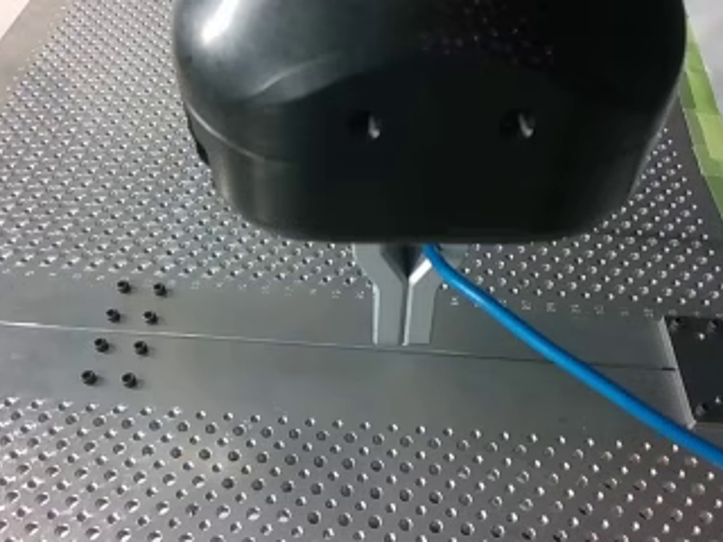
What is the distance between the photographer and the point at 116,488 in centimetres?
45.4

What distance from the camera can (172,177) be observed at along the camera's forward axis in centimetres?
67.1

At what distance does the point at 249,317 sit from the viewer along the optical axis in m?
0.56

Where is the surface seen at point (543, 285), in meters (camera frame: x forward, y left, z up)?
(0.590, -0.156, -0.013)

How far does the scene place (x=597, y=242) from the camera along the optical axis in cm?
62.8

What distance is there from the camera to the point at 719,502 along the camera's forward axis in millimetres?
467

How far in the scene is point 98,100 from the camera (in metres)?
0.75

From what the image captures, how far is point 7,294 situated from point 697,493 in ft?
1.79

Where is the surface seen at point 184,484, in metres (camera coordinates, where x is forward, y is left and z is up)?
(0.458, 0.120, -0.144)

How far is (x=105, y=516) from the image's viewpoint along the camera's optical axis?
1.450ft

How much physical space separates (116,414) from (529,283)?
1.147ft

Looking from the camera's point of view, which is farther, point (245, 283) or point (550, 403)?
point (245, 283)

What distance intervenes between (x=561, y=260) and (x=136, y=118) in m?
0.46

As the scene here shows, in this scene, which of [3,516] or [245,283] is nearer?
[3,516]

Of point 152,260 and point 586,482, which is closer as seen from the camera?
point 586,482

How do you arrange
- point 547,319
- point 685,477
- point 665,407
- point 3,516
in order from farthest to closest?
1. point 547,319
2. point 665,407
3. point 685,477
4. point 3,516

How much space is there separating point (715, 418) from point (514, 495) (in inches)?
6.53

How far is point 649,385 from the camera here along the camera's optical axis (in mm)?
526

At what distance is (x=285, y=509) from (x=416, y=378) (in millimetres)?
140

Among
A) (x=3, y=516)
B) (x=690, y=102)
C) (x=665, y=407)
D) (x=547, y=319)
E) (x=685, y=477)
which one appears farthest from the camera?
(x=690, y=102)

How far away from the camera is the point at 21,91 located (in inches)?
29.84

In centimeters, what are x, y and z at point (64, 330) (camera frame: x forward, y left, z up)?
(54.1, 23.5, -4.7)

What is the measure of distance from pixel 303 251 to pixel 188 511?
0.25m
